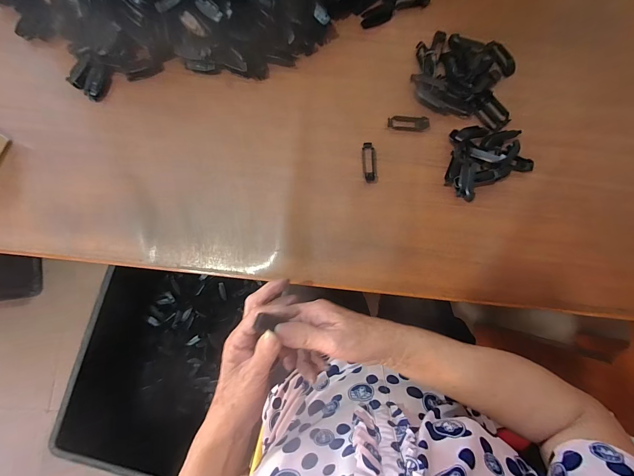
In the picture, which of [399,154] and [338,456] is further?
[399,154]

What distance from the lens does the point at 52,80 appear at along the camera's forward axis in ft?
1.465

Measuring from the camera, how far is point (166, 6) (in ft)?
1.247

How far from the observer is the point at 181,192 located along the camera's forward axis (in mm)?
428

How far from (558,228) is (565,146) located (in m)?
0.117

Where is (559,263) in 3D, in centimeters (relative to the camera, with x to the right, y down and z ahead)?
(34.0, 3.5, 42.7)

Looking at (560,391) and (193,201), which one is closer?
(560,391)

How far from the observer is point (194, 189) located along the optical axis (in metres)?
0.430

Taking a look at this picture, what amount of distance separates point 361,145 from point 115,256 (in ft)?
1.213

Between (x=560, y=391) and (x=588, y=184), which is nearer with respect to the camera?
(x=560, y=391)

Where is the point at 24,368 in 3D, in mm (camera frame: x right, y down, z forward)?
(-1064, 474, 1107)

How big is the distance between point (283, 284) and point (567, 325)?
105.9 cm

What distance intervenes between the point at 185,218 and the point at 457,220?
0.378 m

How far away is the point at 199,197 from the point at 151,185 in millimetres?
69

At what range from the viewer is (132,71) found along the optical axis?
1.432 ft

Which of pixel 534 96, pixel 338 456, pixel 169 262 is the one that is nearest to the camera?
pixel 338 456

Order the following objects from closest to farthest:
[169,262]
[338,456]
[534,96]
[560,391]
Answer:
[338,456]
[560,391]
[169,262]
[534,96]

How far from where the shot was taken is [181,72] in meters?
0.436

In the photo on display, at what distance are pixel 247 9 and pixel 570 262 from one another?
56.2cm

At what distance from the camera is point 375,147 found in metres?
0.430

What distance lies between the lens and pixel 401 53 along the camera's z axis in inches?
17.74

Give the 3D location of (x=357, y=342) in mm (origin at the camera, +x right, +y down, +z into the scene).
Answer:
(38, 97, 284)

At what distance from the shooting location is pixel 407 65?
17.57 inches
